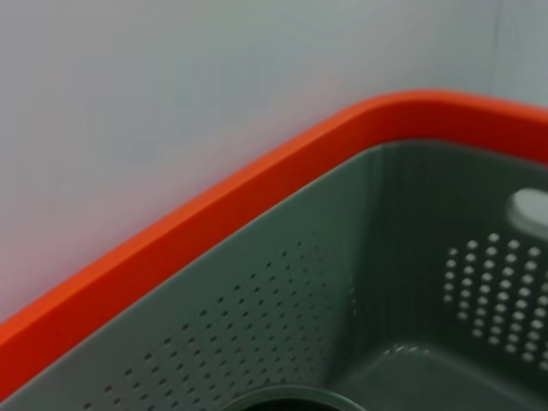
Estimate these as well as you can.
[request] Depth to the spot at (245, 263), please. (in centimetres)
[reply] The depth is 23.7 cm.
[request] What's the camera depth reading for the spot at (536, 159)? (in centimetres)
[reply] The camera is 22.8 cm from the spot at (536, 159).
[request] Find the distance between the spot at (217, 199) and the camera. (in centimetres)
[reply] It's 21.1 cm away.
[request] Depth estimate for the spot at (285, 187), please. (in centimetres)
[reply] That's 23.5 cm.
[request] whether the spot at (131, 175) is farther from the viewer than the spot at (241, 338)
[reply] nope
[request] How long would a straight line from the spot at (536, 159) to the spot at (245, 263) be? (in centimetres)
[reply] Straight line: 13.5 cm.
